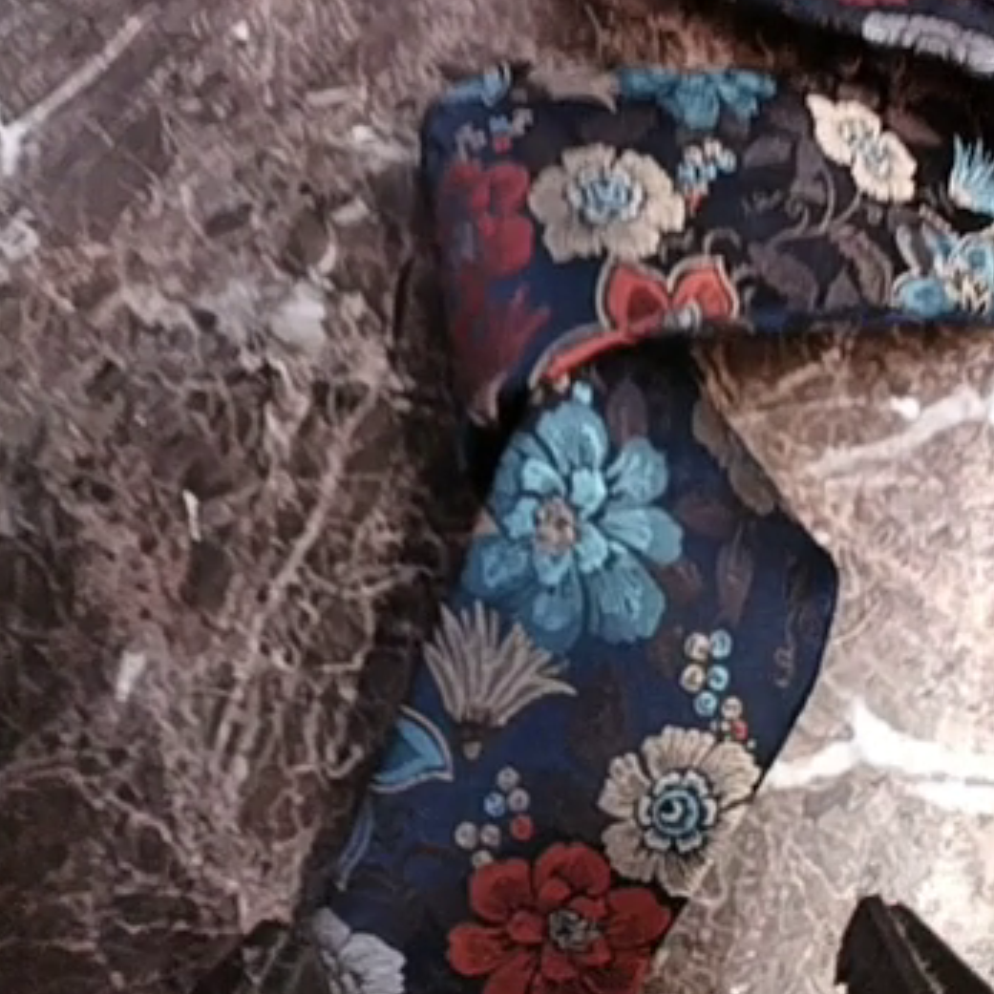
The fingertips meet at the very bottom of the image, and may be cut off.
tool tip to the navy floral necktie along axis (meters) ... 0.042
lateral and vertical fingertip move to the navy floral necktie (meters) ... right by 0.005; up by 0.010
